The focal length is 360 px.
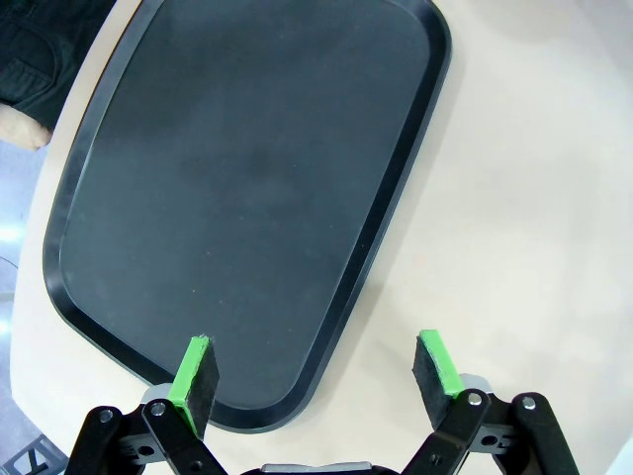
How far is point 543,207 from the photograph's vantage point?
20.3 centimetres

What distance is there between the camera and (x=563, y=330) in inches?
7.87

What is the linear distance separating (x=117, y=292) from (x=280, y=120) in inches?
7.23

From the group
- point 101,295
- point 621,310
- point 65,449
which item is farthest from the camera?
point 65,449

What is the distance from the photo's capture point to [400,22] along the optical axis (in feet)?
0.712

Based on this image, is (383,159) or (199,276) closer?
(383,159)

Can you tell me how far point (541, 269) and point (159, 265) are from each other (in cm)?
26.7

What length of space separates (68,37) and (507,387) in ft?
1.667

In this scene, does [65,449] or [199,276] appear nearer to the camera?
[199,276]

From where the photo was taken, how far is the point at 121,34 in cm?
26.4

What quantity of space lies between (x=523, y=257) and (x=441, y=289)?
0.196 feet

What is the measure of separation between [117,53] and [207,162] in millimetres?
147

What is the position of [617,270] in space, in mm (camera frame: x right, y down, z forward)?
(217, 19, 191)

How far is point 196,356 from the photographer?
0.393ft

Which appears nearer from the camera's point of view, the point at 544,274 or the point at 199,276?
the point at 544,274

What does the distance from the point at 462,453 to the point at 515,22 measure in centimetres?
28.0

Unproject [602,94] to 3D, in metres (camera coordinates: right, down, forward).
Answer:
(0.218, -0.113, 0.191)

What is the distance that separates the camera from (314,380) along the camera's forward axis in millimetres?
217

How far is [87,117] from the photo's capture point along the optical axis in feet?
0.832

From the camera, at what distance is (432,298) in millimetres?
217

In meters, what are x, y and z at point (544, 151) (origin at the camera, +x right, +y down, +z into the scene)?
(0.155, -0.062, 0.203)

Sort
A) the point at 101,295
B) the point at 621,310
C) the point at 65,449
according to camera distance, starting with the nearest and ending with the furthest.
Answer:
the point at 621,310
the point at 101,295
the point at 65,449

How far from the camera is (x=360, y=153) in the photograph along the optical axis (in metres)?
0.222
